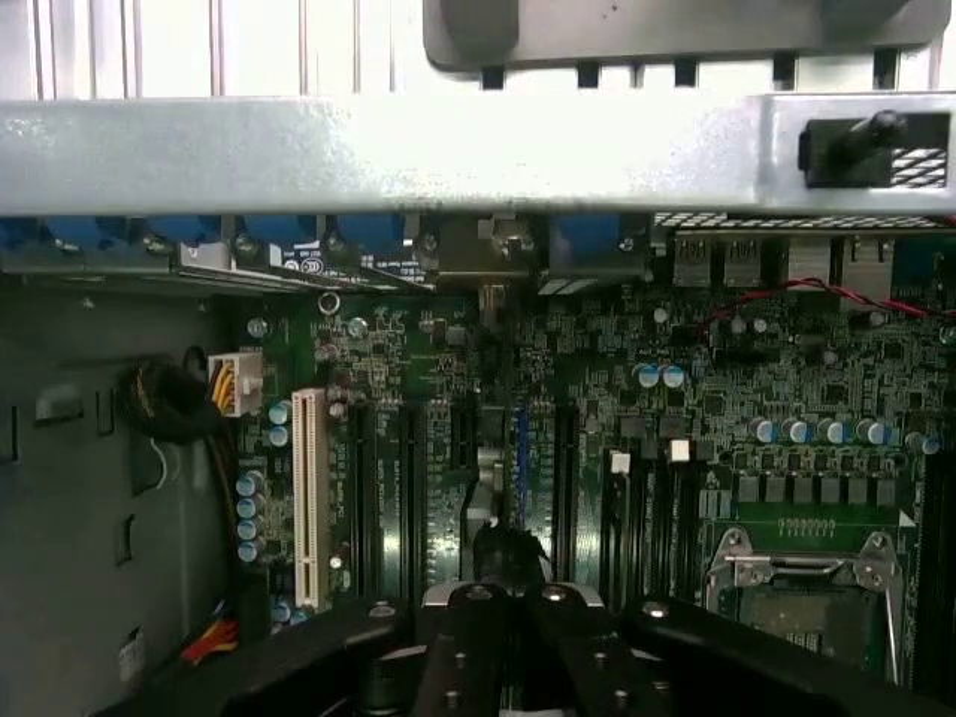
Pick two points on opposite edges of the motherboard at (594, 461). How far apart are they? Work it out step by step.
Physical span ~ 27.3 cm
Opposite edges: (240, 430), (925, 491)
Span in the image = sqrt((925 - 240)**2 + (491 - 430)**2) = 688 px
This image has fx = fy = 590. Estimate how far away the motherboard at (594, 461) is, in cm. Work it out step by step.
Depth = focal length * physical span / span in the image = 590 * 27.3 / 688 = 23.4 cm
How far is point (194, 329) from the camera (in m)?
0.23
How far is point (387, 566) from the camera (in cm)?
24.0
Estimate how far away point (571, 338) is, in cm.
23.1
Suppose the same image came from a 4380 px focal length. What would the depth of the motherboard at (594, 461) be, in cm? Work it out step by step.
Depth = focal length * physical span / span in the image = 4380 * 27.3 / 688 = 173.8 cm
